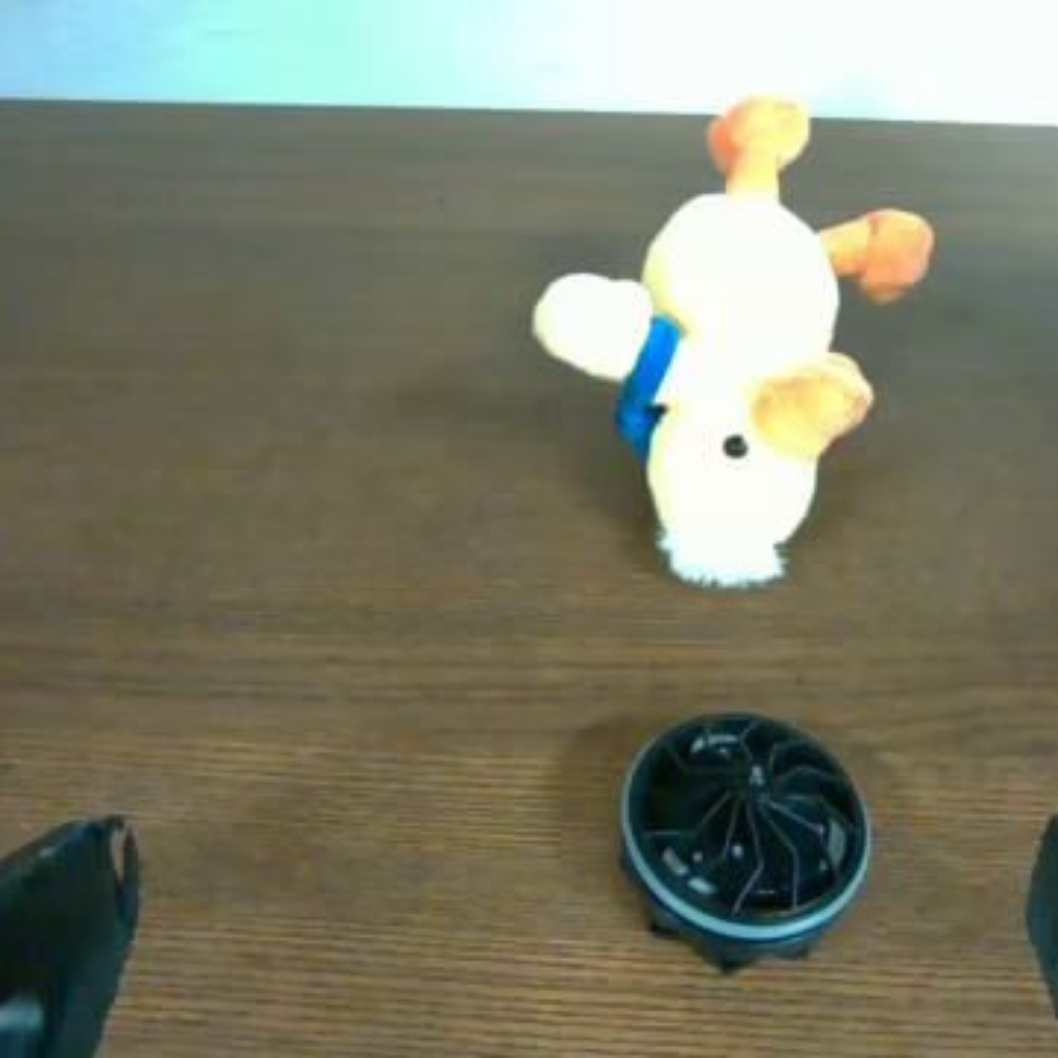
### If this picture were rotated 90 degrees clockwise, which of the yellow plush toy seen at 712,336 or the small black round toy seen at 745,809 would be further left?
the small black round toy

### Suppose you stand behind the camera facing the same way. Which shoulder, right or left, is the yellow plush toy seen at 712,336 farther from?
left

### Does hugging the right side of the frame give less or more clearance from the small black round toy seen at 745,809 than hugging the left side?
less

